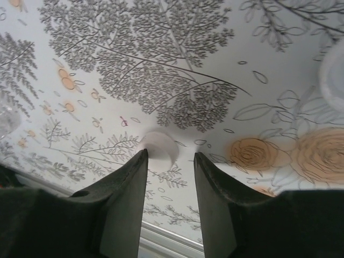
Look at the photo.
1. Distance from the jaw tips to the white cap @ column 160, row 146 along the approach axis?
0.5 cm
